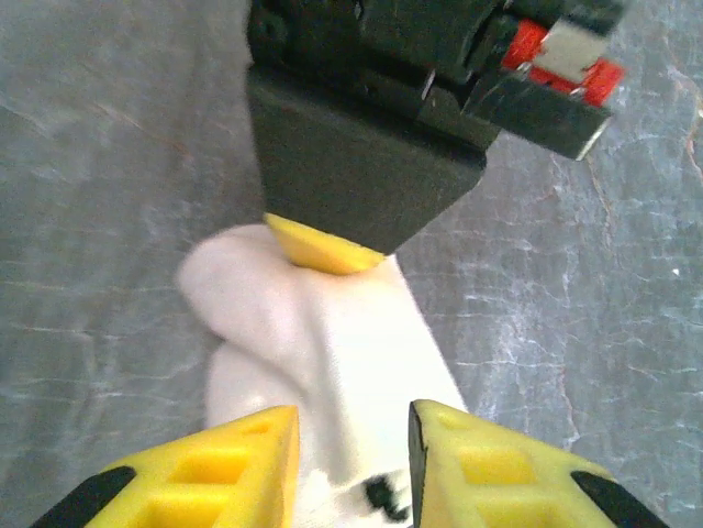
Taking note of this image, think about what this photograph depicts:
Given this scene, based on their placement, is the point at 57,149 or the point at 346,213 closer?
the point at 346,213

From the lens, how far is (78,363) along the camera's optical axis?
0.144 m

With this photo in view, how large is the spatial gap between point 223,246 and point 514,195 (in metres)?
0.128

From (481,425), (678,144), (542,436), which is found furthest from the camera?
(678,144)

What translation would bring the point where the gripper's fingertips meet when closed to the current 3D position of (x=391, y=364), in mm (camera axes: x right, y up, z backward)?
(13, 5, -37)

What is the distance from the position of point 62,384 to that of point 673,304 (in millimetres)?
244

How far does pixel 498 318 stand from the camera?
17.3cm

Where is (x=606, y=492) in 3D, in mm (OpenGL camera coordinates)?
(35, -30, -57)

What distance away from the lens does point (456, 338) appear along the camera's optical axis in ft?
0.550

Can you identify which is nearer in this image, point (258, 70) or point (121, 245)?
point (258, 70)

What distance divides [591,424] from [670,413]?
3.6 cm

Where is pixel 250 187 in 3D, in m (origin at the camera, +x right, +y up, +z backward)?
(-0.038, 0.031, -0.173)

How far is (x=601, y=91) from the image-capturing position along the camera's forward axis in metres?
0.070

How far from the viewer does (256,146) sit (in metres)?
0.100

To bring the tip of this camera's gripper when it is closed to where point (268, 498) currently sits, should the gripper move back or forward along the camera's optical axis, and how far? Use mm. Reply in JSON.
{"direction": "back", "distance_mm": 24}

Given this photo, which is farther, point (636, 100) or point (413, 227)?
point (636, 100)

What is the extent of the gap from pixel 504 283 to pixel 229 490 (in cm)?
14.5

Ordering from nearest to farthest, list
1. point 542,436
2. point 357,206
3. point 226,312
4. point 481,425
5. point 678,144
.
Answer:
point 481,425 < point 357,206 < point 226,312 < point 542,436 < point 678,144

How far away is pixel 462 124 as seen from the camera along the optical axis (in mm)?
97

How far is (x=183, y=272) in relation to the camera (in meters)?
0.156

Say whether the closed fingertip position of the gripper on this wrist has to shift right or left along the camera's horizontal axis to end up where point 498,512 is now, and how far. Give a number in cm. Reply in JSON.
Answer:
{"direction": "right", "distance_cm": 1.9}

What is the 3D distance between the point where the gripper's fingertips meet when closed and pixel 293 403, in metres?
0.043

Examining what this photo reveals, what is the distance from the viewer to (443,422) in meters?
0.080

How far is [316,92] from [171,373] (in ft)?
0.349

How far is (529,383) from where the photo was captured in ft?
0.548

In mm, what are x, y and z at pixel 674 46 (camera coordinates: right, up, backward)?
(183, 122, -239)

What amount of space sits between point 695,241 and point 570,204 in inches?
2.53
